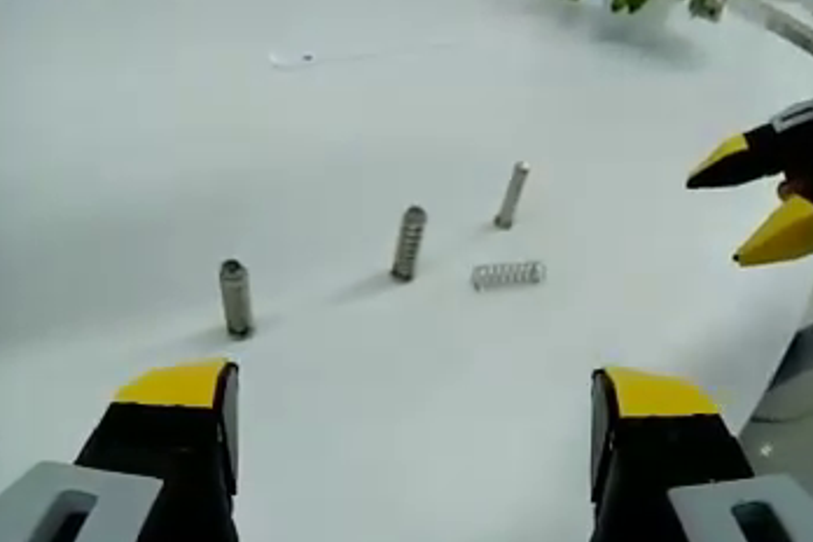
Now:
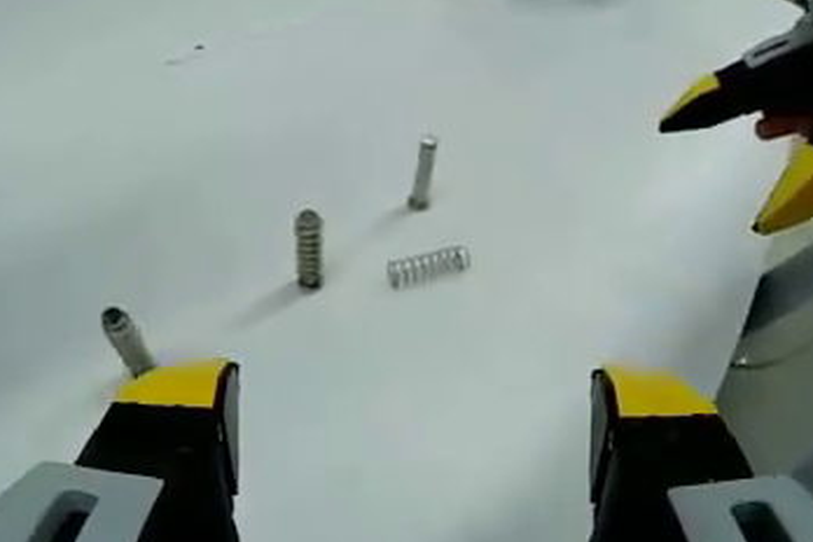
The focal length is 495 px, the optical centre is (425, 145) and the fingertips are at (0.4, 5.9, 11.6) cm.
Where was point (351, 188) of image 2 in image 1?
[446, 197]
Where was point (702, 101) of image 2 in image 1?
[730, 160]
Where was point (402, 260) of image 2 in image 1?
[487, 266]
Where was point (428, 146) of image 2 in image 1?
[522, 170]
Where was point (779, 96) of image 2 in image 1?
[799, 160]
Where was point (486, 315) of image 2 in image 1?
[554, 327]
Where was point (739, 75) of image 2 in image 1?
[766, 138]
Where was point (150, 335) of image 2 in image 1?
[255, 296]
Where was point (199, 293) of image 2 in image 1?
[300, 270]
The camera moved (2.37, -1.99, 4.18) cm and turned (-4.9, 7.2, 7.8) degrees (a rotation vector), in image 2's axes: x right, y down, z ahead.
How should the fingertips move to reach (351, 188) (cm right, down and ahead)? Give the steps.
Same point in image 1: (446, 197)
Lens distortion: small
With the camera's turn undone = (446, 197) rotated by (4.9, -7.2, -7.8) degrees = (388, 156)
Parallax in x = 388 - 351 = 37 px
Pixels from centre = 388 - 425 = -37 px
Depth = (focal length * move right - pixels from centre * move ahead) / parallax = (495 * 2.37 - (-37) * 4.18) / 37 = (1173.15 - (-154.66)) / 37 = 1327.81 / 37 = 35.9 cm
Right of the camera = (x - centre x) * depth / focal length = (351 - 425) * 35.9 / 495 = -5.4 cm
Down from the camera = (y - centre y) * depth / focal length = (188 - 145) * 35.9 / 495 = 3.1 cm
Offset = (right, down, depth) - fingertips = (-5.4, 3.1, 35.9) - (0.4, 5.9, 11.6) = (-5.8, -2.8, 24.3) cm
Would the fingertips close on that exact spot? no
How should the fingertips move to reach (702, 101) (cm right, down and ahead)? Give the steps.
Same point in image 1: (730, 160)
Lens distortion: too large to triangulate
Estimated depth: about 26.2 cm
Right of the camera: about 16.5 cm
Down from the camera: about -2.7 cm
Offset = (right, down, depth) - fingertips = (16.5, -2.7, 26.2) - (0.4, 5.9, 11.6) = (16.1, -8.6, 14.6) cm
Would the fingertips close on that exact spot? no
